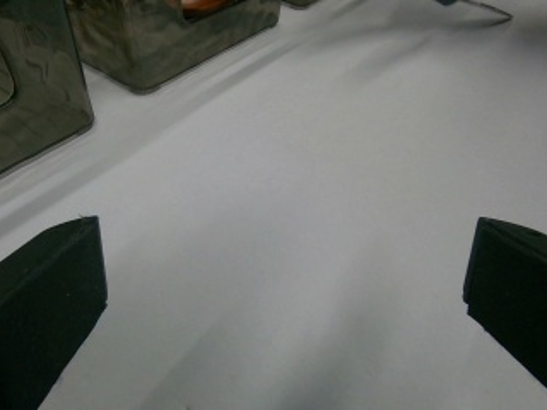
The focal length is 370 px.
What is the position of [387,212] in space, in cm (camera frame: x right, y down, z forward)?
(5.5, 0.4, 18.5)

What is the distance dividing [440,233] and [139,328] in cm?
14.1

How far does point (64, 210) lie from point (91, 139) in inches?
1.94

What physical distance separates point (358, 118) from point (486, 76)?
0.430 ft

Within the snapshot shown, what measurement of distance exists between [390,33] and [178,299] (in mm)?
289

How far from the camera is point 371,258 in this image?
166 millimetres

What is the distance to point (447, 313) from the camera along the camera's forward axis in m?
0.15

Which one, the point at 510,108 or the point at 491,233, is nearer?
the point at 491,233

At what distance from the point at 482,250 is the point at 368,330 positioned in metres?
0.07

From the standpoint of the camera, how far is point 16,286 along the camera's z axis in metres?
0.06

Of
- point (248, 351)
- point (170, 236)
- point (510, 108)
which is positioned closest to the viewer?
point (248, 351)

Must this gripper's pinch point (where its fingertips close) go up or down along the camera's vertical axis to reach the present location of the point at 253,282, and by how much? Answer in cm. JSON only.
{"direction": "down", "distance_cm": 2.4}

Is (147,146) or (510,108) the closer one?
(147,146)

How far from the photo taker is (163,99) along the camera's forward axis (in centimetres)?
22.0

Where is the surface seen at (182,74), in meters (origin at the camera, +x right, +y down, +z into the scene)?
(-0.060, -0.085, 0.239)

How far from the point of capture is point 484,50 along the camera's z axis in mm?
319

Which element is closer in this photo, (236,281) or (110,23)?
(236,281)

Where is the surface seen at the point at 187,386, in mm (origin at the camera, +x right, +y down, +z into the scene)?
(-29, 61, 121)

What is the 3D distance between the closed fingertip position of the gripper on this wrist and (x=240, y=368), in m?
0.05

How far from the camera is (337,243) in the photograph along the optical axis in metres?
0.17

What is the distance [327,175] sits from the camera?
19.7 cm

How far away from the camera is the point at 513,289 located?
7.7 centimetres

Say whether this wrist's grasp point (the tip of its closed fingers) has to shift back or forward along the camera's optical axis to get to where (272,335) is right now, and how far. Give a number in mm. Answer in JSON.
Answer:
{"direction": "forward", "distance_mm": 23}

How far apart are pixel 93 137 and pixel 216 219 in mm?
85

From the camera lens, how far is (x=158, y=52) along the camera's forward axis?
0.21 metres

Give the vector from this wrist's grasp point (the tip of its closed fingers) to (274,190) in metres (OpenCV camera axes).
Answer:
(-0.003, -0.015, 0.071)

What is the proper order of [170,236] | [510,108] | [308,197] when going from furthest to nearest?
1. [510,108]
2. [308,197]
3. [170,236]
